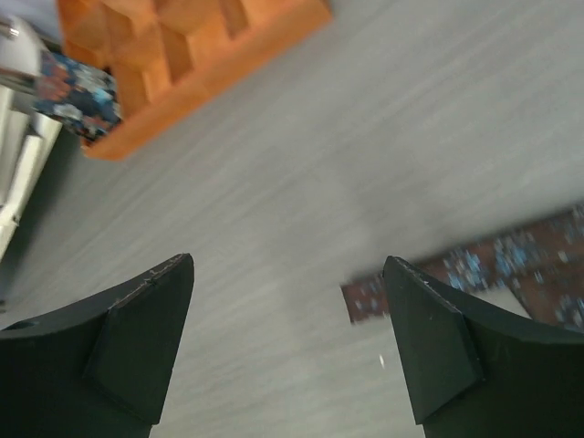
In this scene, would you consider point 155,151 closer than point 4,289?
Yes

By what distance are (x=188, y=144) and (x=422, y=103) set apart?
10.40 inches

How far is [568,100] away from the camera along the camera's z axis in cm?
24.2

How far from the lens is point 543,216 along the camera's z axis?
0.25m

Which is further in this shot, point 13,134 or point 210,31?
point 13,134

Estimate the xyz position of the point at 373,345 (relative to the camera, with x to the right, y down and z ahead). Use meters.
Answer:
(0.070, 0.111, 0.312)

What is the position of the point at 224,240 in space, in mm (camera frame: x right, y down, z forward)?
(-76, 24, 395)

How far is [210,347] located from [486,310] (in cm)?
37.2

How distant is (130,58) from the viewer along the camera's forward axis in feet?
1.42

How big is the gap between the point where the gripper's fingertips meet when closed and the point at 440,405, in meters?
0.08

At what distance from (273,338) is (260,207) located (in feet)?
0.44

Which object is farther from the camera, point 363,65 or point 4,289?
point 4,289

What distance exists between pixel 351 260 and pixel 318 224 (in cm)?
4.6

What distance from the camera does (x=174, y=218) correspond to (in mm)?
435

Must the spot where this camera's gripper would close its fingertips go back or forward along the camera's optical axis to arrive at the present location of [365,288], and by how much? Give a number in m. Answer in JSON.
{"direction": "forward", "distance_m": 0.151}

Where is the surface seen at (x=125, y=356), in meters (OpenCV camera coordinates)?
(-0.042, 0.035, 0.089)

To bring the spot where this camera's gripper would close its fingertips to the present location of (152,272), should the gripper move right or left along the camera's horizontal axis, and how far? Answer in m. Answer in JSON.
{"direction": "left", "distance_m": 0.043}

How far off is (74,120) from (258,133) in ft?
0.73

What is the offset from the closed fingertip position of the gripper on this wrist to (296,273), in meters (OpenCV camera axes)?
(0.005, 0.036, 0.201)

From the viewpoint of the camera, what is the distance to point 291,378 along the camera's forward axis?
35.4cm

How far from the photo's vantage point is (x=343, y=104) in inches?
12.76

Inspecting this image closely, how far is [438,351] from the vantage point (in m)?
0.09

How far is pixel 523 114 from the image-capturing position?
25.5 cm

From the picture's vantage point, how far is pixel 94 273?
0.52 m

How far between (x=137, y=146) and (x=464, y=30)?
38.8cm

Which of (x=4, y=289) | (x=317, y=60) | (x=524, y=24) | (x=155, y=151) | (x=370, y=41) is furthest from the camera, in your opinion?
(x=4, y=289)

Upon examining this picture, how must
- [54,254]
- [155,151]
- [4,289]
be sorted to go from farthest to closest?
[4,289] > [54,254] > [155,151]
